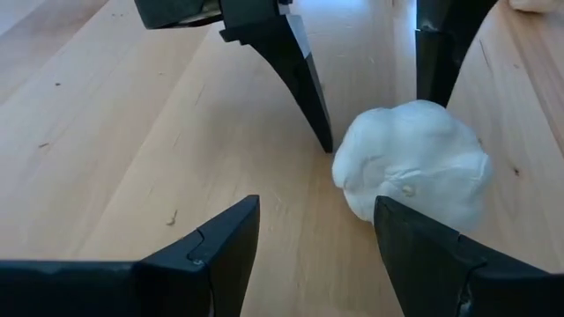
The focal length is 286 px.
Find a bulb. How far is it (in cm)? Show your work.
Location: (414, 163)
Opposite edges: (335, 155), (491, 170)
Size in the image = √((491 − 335)² + (170 − 155)²) = 157 px
Real size ≈ 5.7 cm
Distance = focal length × real size / size in the image = 286 × 5.7 / 157 = 10.4 cm
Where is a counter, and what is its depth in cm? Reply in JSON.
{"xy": [133, 132], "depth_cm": 16.0}
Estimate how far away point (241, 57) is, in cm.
20.1
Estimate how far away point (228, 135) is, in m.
0.16
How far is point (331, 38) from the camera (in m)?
0.22
